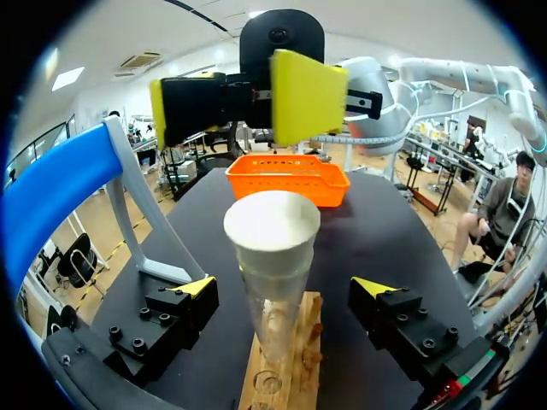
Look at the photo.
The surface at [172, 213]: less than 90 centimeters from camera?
Yes
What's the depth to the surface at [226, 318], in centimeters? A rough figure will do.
22 centimeters
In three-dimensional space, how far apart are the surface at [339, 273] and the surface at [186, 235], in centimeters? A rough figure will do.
32 centimeters
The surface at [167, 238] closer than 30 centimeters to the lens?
Yes
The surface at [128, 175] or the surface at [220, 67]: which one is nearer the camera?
The surface at [128, 175]
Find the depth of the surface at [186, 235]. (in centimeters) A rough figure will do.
36 centimeters
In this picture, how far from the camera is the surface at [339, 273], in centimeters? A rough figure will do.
28 centimeters
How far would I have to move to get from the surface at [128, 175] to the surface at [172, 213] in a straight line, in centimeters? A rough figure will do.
31 centimeters
